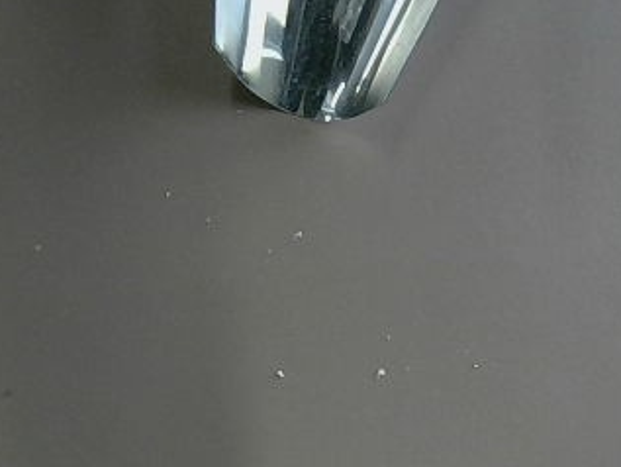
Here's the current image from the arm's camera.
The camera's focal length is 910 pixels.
Estimate, in the real 3D scene, the distance from point (69,411) to point (502,203).
[1] 18.9 centimeters [2] 39.1 centimeters [3] 166.9 centimeters [4] 80.8 centimeters
=> 1
How far does point (161,157) lie from the point of view of this shot?
[1] 21.4 centimeters [2] 36.8 centimeters
=> 2
How far does point (547,146) sit from point (96,285)?
[1] 18.7 centimeters [2] 84.9 centimeters [3] 8.7 centimeters [4] 39.8 centimeters
=> 1
what is distance of point (547,146) to the camera
[1] 23.9 centimeters [2] 52.4 centimeters [3] 35.4 centimeters [4] 16.2 centimeters
=> 3
At what distance from the camera does point (96,285) appear?
[1] 12.4 centimeters [2] 21.4 centimeters [3] 7.2 centimeters [4] 37.0 centimeters
=> 4
How far is point (161,157) to point (416,387)?
[1] 23.0 centimeters [2] 13.5 centimeters
=> 2
Does point (416,387) fall at a range of less than 80 centimeters from the camera?
[1] No [2] Yes
=> 2
